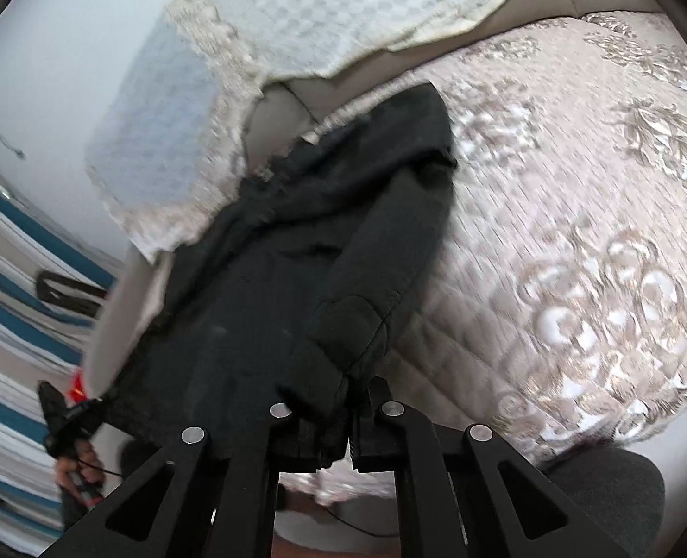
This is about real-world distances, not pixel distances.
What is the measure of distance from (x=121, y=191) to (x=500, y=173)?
95.0cm

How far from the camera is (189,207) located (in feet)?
2.147

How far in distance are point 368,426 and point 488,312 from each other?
122 mm

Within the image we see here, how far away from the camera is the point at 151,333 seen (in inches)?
17.06

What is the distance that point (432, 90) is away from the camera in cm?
28.4

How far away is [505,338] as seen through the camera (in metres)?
0.147

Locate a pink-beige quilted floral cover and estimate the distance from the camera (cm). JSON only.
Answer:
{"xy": [566, 231], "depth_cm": 14.4}

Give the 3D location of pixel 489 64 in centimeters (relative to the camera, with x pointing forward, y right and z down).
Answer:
(28.9, 22.0, -31.7)

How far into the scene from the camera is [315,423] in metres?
0.078

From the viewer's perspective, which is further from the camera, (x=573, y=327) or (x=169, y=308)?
(x=169, y=308)

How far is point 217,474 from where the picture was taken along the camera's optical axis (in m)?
0.059

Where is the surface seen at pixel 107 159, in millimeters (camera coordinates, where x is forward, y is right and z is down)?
(581, -711, -369)

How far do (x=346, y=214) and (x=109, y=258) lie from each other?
5.437 ft

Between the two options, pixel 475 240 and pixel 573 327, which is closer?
pixel 573 327

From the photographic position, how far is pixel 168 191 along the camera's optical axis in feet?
2.071

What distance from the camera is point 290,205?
1.250 ft

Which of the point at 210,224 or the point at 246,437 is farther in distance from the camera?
the point at 210,224

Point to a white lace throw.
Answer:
(288, 27)

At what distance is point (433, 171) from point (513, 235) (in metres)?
0.096
